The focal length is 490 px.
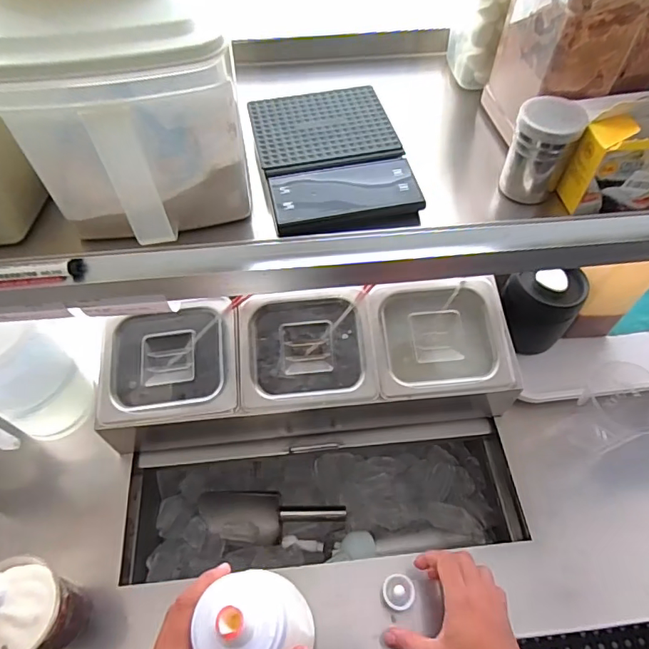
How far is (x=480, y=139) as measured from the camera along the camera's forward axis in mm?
548

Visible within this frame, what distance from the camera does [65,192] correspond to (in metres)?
0.39

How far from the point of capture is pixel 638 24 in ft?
1.25

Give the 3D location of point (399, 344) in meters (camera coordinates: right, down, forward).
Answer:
(0.100, 0.026, 0.655)

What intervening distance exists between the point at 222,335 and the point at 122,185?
32.4cm

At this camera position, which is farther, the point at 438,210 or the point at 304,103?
the point at 438,210

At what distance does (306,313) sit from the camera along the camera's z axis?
665mm

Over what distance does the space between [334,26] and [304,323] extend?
1.125 ft

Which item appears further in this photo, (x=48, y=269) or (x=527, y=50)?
(x=527, y=50)

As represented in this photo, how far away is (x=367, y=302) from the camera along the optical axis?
0.66m

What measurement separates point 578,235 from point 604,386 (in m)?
0.27

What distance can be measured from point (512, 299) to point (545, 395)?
144 mm

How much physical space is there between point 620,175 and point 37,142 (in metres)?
0.45

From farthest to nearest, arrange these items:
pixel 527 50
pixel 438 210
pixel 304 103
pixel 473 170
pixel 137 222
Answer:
pixel 438 210
pixel 473 170
pixel 304 103
pixel 527 50
pixel 137 222

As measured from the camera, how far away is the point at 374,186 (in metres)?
0.43

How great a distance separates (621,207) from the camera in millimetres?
432

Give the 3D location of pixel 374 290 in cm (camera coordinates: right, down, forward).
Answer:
(6.8, -4.6, 66.4)

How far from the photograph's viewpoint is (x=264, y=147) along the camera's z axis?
0.45 metres

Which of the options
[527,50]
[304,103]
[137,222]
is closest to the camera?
[137,222]

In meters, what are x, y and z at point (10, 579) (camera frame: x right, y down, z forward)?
(-0.319, 0.259, 0.498)

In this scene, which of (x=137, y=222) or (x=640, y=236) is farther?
(x=640, y=236)

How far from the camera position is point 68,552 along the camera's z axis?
68.1 cm

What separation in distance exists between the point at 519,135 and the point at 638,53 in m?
0.12
